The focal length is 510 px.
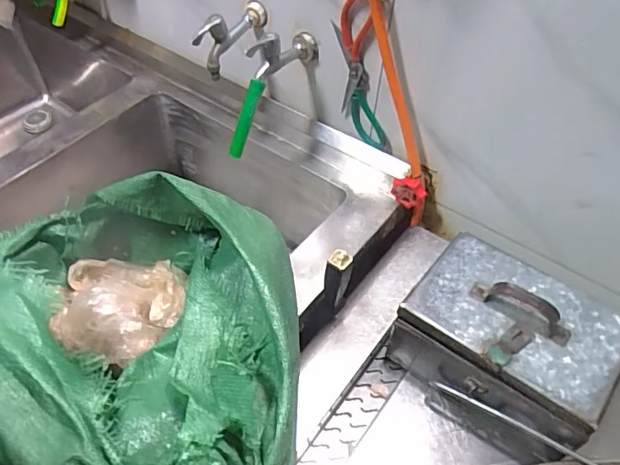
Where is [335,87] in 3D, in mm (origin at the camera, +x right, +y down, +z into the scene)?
(41, -242, 845)

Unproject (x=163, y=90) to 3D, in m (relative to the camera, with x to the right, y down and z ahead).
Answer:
(-0.322, -0.312, 1.088)

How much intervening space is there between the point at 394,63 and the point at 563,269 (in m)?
0.397

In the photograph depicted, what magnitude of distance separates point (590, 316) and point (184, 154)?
87.6 cm

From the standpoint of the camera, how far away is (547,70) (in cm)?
64.6

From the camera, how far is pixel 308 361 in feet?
2.387

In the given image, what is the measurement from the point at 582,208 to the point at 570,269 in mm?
106

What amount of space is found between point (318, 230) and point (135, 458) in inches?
18.29

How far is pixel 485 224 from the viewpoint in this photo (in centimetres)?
83.8

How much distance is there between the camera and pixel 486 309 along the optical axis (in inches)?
26.10

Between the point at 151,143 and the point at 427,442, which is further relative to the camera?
the point at 151,143

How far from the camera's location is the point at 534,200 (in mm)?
758

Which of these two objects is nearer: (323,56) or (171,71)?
(323,56)

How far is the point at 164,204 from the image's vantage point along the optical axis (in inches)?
24.74

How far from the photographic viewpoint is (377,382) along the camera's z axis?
0.740 metres

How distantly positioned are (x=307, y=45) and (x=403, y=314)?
45.6 centimetres

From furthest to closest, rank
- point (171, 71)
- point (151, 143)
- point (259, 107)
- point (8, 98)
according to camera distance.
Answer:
point (8, 98), point (151, 143), point (171, 71), point (259, 107)

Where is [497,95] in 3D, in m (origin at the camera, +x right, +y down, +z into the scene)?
(0.256, -0.188, 0.714)

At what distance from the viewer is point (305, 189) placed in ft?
3.198

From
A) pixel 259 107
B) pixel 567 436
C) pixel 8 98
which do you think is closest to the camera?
pixel 567 436

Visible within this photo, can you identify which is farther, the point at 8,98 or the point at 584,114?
the point at 8,98

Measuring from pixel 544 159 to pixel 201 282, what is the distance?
1.607ft

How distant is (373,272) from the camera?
820mm
